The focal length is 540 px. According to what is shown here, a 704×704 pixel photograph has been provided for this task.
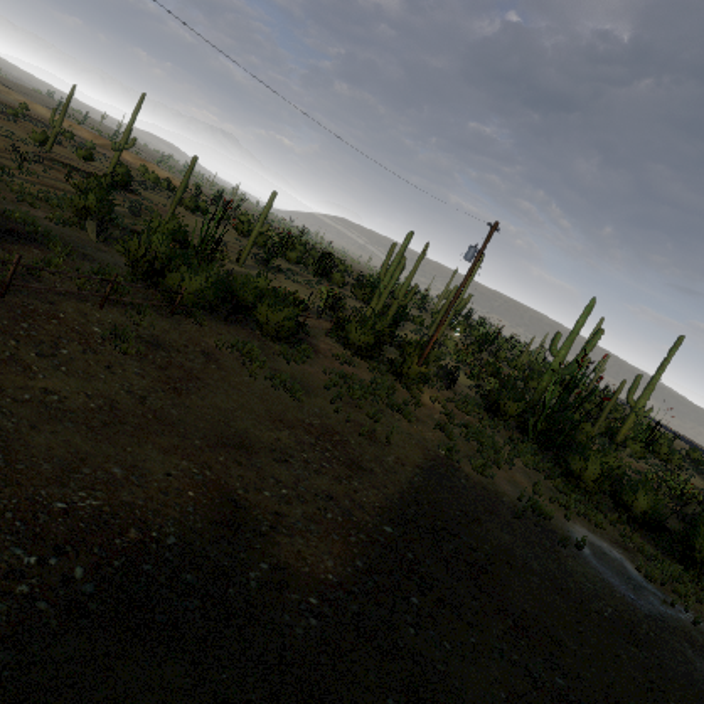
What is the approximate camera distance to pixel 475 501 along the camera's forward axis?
14.6 m

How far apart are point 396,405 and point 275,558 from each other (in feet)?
39.5

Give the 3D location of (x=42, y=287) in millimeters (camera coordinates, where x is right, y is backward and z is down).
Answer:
(-6792, -11712, -1440)

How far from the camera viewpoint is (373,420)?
55.4 ft

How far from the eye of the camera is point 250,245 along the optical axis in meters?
37.4

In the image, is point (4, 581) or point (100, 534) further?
point (100, 534)

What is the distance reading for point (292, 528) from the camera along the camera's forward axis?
27.6 ft

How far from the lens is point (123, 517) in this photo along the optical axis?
6579mm

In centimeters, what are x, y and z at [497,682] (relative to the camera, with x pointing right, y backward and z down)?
(194, -749, 438)

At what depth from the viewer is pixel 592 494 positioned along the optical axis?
2128cm

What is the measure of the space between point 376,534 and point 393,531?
61cm

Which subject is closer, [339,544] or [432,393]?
[339,544]

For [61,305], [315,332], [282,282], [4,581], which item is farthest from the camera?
[282,282]

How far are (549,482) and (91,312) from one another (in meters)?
17.2

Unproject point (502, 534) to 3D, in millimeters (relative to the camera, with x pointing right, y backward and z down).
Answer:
(3565, -13094, 4294)

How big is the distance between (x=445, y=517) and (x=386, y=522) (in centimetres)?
237

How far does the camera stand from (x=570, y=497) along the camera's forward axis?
1963 cm

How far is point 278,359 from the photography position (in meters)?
17.3

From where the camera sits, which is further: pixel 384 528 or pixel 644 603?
pixel 644 603

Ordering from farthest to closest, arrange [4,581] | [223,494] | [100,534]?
1. [223,494]
2. [100,534]
3. [4,581]

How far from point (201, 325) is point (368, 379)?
25.1 feet

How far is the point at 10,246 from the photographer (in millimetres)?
14676

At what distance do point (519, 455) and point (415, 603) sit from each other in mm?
15199
